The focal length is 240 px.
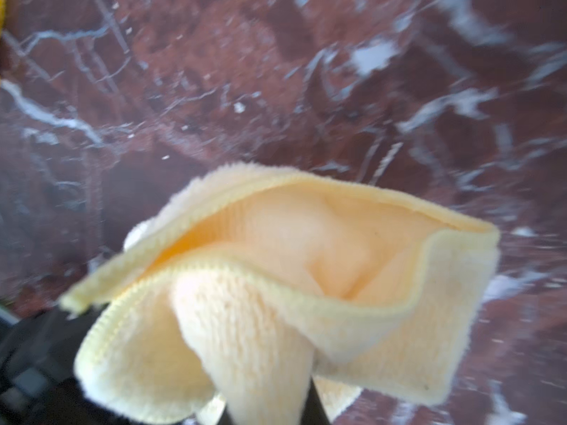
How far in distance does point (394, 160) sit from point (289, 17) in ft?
0.308

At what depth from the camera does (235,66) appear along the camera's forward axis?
5.65 inches

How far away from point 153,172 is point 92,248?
0.330 ft

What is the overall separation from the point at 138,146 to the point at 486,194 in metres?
0.222

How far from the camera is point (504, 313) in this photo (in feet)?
0.481

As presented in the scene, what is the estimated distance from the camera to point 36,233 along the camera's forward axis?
0.718ft

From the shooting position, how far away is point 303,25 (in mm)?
131

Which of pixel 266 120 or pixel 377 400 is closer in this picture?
pixel 266 120

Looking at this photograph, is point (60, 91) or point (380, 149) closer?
point (380, 149)

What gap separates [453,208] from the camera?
13.8cm

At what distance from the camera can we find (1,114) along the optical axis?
192mm

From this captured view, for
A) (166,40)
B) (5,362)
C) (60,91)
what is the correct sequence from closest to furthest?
(5,362) → (166,40) → (60,91)

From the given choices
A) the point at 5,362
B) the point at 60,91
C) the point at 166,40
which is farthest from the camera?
the point at 60,91

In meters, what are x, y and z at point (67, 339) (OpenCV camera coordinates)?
(-0.109, 0.059, 0.115)

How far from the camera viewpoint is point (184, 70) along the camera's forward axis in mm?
151

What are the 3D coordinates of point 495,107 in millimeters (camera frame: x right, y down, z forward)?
(105, -49, 123)

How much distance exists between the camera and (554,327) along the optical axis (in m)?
0.143

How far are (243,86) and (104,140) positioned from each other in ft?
0.389

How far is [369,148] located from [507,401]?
17.7 centimetres

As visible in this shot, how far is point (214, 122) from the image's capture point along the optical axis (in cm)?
15.5

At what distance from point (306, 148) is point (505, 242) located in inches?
4.76

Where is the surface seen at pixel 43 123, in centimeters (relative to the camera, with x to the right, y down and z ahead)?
(-19.6, -6.8, 18.5)

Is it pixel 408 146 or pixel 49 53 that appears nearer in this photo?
pixel 408 146
